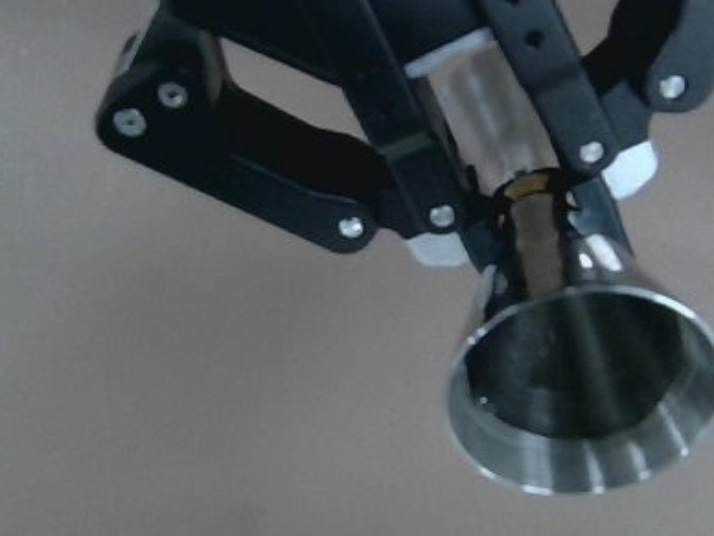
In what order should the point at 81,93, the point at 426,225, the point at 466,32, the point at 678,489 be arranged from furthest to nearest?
the point at 678,489 > the point at 81,93 > the point at 426,225 > the point at 466,32

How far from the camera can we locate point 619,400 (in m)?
0.166

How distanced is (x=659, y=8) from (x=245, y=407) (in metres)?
0.282

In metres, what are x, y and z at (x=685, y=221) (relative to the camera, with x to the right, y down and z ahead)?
(0.130, -0.018, 0.330)

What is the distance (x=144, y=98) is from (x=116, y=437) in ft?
0.918

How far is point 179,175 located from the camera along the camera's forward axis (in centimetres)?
16.3

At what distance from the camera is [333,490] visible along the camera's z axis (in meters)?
0.394

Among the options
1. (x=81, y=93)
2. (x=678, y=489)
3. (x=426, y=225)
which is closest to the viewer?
(x=426, y=225)

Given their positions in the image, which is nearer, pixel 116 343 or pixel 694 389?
pixel 694 389

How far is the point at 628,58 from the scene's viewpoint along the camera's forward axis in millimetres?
151

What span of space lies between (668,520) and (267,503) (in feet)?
0.607

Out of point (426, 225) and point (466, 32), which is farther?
point (426, 225)

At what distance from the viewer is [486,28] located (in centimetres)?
14.3

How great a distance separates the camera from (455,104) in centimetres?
16.4

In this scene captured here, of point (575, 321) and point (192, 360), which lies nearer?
point (575, 321)

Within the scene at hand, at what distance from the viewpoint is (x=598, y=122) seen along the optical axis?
14.9 centimetres

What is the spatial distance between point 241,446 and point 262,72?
0.554 ft

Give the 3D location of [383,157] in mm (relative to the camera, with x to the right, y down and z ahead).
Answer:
(5, -21, 159)

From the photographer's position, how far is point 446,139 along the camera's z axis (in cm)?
16.1

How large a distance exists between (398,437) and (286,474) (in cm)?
5.7

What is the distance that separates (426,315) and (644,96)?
8.54 inches

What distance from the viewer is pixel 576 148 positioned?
15.2 centimetres

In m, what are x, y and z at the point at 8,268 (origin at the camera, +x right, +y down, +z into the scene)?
(-0.150, 0.000, 0.376)
